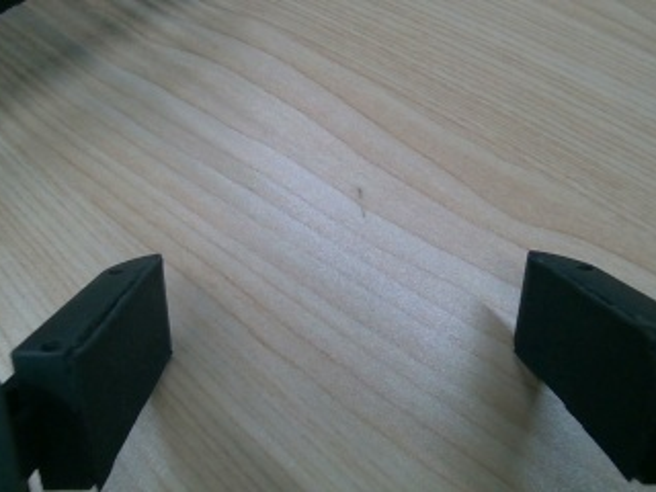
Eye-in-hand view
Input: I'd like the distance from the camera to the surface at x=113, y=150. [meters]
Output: 0.157
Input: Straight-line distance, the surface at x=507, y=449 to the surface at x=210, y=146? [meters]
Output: 0.133
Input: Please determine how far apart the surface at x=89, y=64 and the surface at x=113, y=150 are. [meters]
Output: 0.048
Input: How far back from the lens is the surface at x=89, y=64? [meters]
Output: 0.176
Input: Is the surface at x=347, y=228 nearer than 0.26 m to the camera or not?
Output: yes
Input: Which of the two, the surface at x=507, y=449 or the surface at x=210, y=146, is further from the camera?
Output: surface at x=210, y=146
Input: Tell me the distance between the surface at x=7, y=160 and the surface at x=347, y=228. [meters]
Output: 0.125
